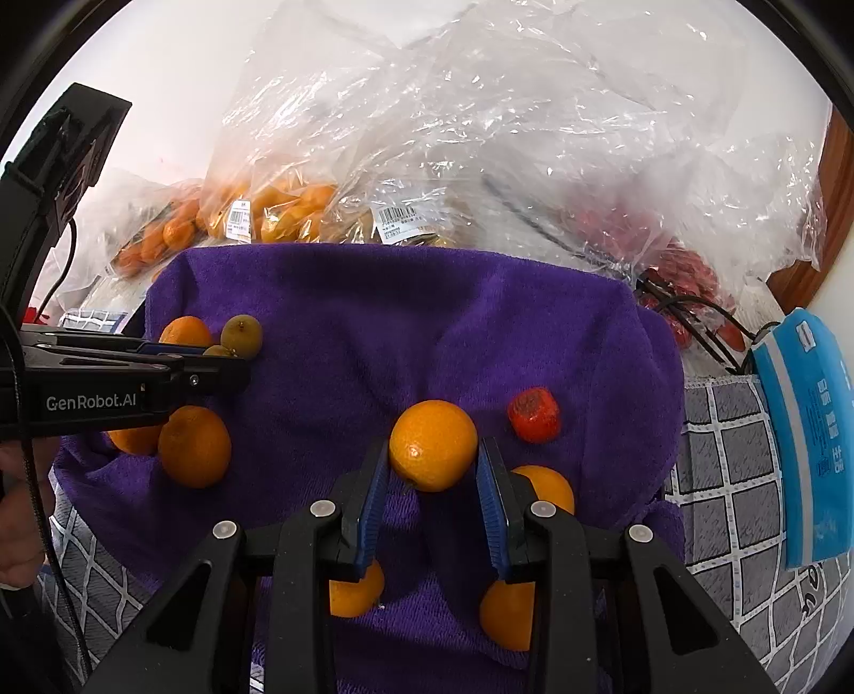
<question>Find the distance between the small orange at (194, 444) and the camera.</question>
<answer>11.6cm</answer>
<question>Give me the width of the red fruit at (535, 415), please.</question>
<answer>2.1cm</answer>
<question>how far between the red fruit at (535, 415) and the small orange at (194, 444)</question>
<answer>15.0cm</answer>
